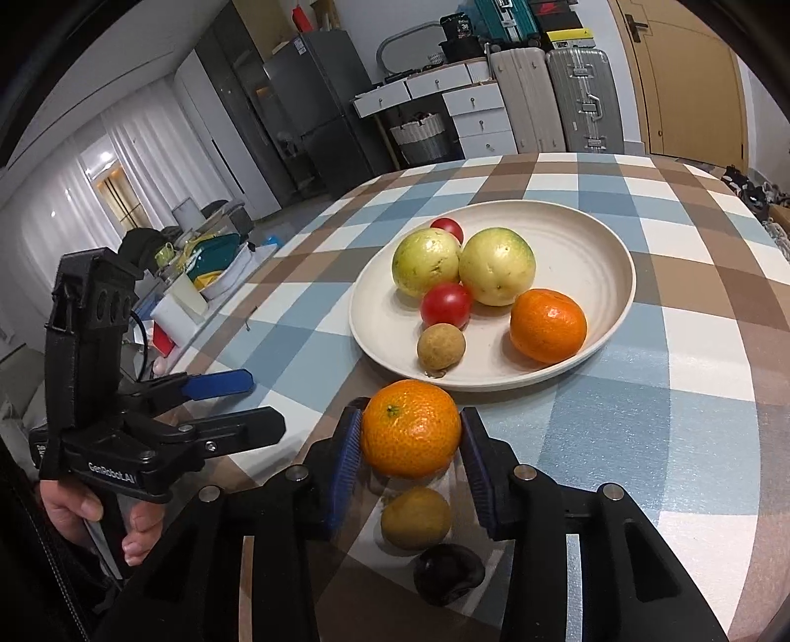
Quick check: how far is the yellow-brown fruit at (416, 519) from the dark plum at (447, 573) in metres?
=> about 0.026m
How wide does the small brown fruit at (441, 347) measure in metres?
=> about 0.029m
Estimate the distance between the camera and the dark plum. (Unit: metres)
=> about 0.086m
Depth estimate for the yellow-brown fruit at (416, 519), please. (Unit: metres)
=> about 0.103m
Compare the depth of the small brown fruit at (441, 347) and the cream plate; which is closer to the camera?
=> the small brown fruit
